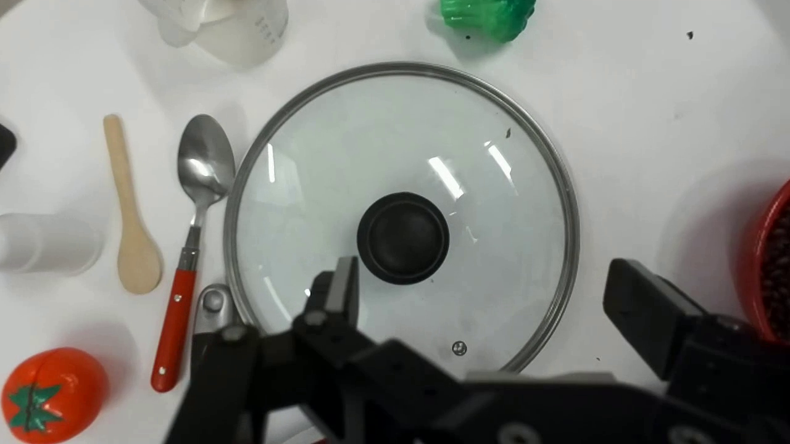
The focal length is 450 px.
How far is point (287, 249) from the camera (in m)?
0.327
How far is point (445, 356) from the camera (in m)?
0.324
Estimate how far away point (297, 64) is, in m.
0.335
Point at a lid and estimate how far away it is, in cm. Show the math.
Position in the image: (404, 174)
Edge pixels: (239, 173), (578, 250)
Apparent size = √((578 − 239)² + (250 − 173)²) = 348 px
Actual size ≈ 25.2 cm
Distance = focal length × actual size ÷ apparent size = 450 × 25.2 ÷ 348 = 32.6 cm
